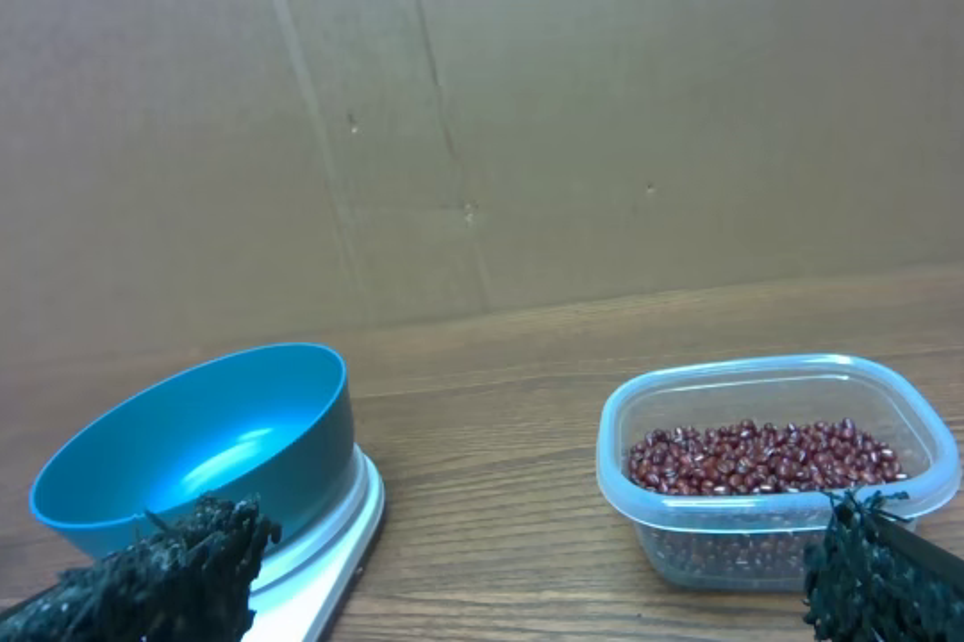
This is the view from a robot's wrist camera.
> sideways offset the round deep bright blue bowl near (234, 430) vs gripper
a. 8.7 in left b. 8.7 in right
a. 8.7 in left
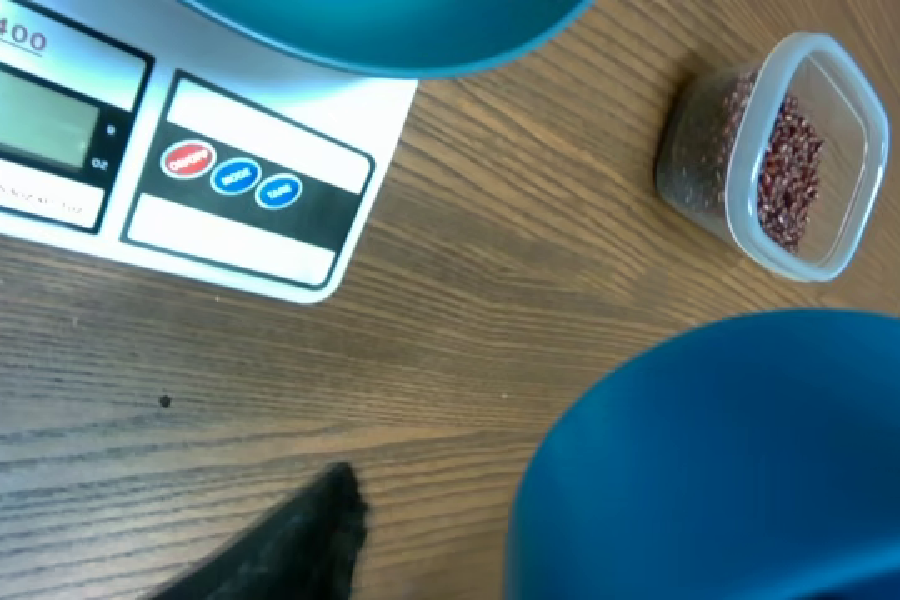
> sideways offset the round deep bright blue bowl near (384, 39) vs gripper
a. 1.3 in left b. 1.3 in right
a. 1.3 in left
